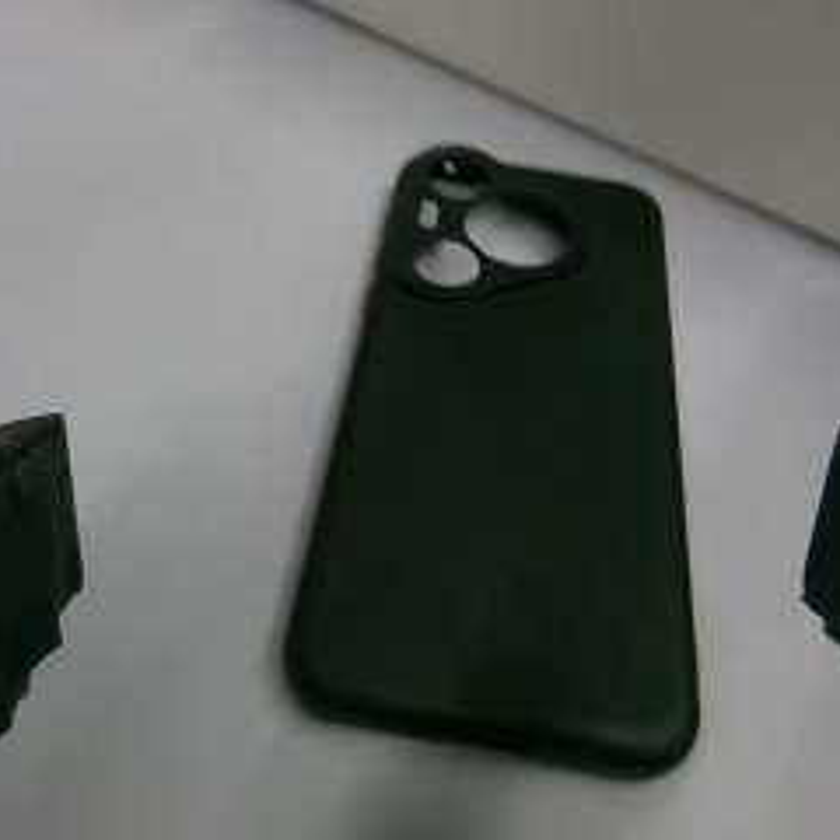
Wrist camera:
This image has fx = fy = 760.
Does the black phone case fit in 3 cm of space side to side?
Nope.
Tell me the distance from the viewpoint to the black phone case. (in centimetres) Use a full sentence.
From where the picture was taken, the black phone case is about 16.3 cm away.
